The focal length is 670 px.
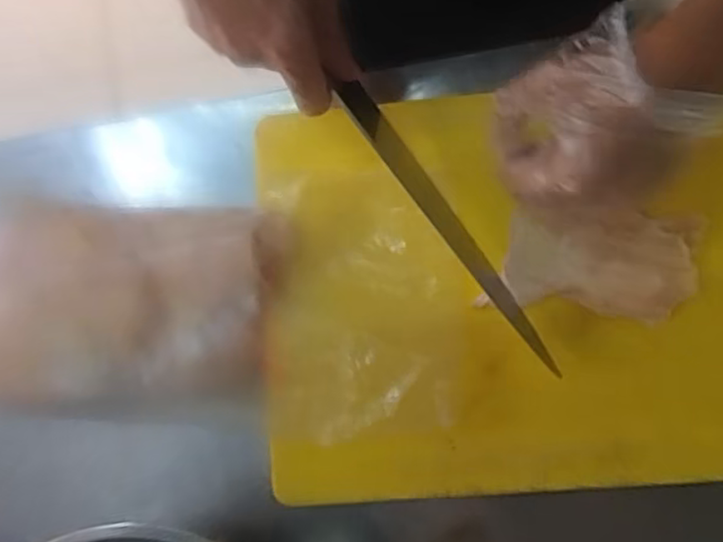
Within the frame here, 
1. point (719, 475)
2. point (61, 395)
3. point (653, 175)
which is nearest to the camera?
point (653, 175)

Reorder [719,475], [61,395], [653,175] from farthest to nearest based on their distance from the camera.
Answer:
[61,395] → [719,475] → [653,175]

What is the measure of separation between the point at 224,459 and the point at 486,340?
197mm

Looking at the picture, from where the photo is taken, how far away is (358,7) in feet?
1.332

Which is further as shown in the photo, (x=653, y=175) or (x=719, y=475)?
(x=719, y=475)

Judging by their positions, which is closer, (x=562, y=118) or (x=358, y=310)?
(x=562, y=118)

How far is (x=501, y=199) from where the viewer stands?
41.0cm

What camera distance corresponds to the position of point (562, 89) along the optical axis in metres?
0.314

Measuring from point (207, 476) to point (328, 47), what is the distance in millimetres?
299

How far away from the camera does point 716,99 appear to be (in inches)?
11.53

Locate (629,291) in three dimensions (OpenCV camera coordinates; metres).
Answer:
(0.165, 0.013, 0.394)

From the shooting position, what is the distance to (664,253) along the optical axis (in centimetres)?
38.3

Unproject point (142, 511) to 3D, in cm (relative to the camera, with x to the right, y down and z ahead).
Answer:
(-14.1, 15.5, 49.7)

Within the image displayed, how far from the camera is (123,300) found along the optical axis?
43.4 centimetres

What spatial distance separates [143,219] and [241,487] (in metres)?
0.193

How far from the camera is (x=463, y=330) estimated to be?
0.412m

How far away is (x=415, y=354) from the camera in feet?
1.348

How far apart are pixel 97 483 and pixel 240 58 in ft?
1.011

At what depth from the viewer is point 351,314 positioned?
1.373 feet

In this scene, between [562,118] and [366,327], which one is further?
[366,327]

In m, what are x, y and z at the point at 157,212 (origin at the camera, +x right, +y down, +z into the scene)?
(-0.122, -0.039, 0.431)

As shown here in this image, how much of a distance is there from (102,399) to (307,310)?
128 millimetres

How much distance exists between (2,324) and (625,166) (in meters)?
0.376
